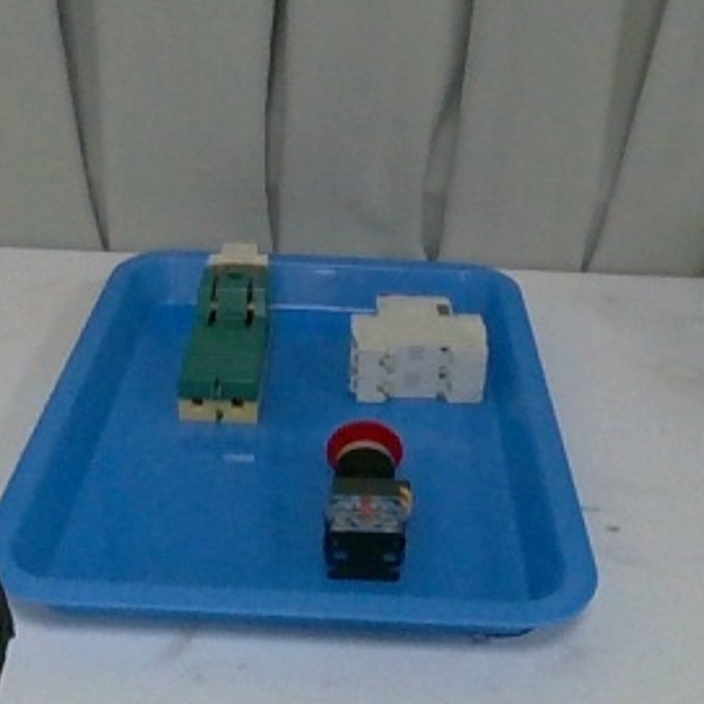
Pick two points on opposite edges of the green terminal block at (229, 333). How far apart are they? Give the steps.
Actual span ≈ 4.3 cm
Opposite edges: (194, 329), (266, 339)
Span in pixels = √((266 − 194)² + (339 − 329)²) = 73 px
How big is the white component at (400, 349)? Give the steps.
Actual span ≈ 7.7 cm
Opposite edges: (352, 349), (487, 349)
Span in pixels = 487 − 352 = 135 px
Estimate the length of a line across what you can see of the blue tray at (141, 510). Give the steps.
Actual span ≈ 26.4 cm
Opposite edges: (38, 427), (562, 453)
Span in pixels = √((562 − 38)² + (453 − 427)²) = 525 px
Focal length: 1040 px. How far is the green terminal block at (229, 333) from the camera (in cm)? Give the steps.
Depth = focal length × actual span ÷ span in pixels = 1040 × 4.3 ÷ 73 = 61.3 cm
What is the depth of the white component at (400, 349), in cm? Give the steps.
Depth = focal length × actual span ÷ span in pixels = 1040 × 7.7 ÷ 135 = 59.3 cm
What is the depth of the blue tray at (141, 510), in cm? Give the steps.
Depth = focal length × actual span ÷ span in pixels = 1040 × 26.4 ÷ 525 = 52.3 cm
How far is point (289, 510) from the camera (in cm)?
52.2
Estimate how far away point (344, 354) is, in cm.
64.9
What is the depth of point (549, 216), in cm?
72.9
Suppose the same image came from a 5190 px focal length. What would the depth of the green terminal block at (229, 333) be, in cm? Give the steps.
Depth = focal length × actual span ÷ span in pixels = 5190 × 4.3 ÷ 73 = 305.7 cm
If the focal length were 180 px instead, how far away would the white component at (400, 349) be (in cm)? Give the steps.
Depth = focal length × actual span ÷ span in pixels = 180 × 7.7 ÷ 135 = 10.3 cm
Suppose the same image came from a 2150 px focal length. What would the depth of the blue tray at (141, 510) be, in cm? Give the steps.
Depth = focal length × actual span ÷ span in pixels = 2150 × 26.4 ÷ 525 = 108.1 cm
